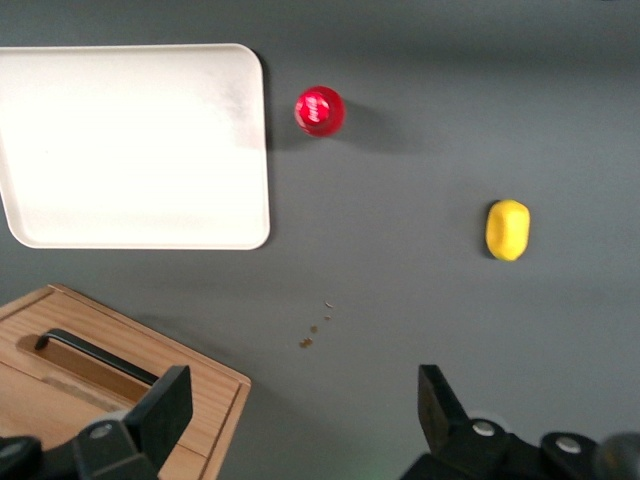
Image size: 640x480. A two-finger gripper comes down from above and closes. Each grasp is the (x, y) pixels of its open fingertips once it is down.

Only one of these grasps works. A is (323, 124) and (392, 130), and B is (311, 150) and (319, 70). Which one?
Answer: B

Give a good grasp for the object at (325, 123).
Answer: [[298, 138], [343, 85]]

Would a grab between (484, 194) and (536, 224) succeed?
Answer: Yes

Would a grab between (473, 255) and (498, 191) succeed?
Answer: No

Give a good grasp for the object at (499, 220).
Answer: [[472, 236], [536, 217]]

